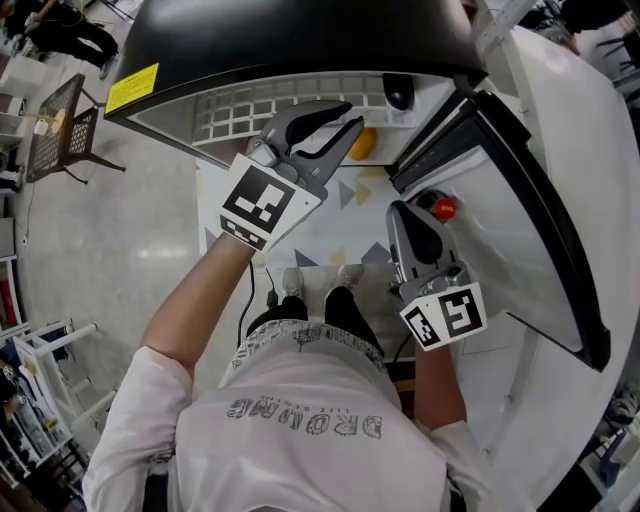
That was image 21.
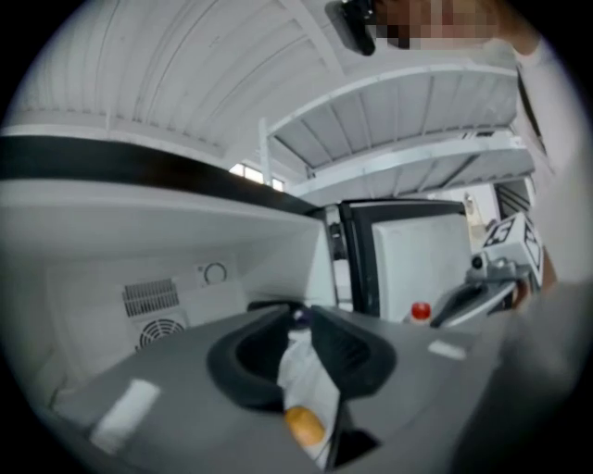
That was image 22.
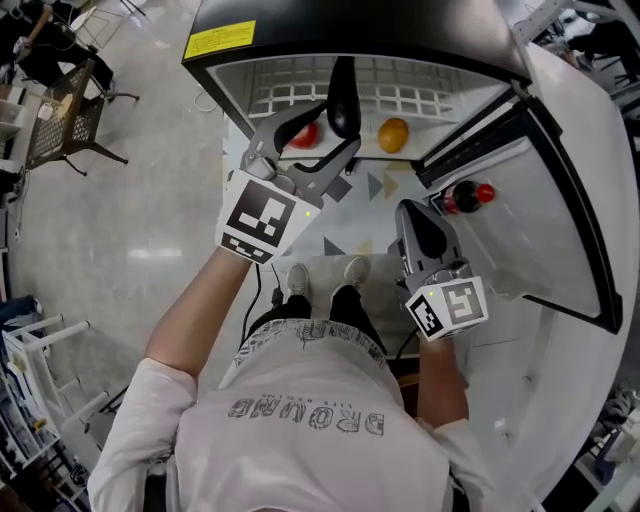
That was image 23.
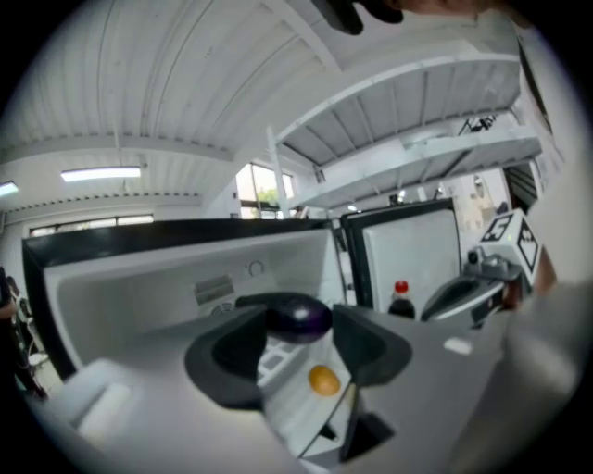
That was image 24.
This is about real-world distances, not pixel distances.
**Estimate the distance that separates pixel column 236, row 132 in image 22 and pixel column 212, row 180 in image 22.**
91.6 inches.

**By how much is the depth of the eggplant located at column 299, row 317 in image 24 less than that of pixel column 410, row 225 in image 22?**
4.2 inches.

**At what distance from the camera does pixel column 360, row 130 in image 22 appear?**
28.7 inches.

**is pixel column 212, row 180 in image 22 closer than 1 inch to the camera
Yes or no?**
No.

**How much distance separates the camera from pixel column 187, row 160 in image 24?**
71.6 inches.

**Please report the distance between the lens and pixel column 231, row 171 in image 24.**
91.6 inches.

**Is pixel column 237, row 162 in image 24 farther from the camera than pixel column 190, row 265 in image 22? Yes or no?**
Yes.

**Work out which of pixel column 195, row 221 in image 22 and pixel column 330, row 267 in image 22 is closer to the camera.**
Pixel column 195, row 221 in image 22.

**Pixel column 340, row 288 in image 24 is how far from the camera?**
11.4 inches.

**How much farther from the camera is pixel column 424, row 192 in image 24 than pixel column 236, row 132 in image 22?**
83.7 inches.

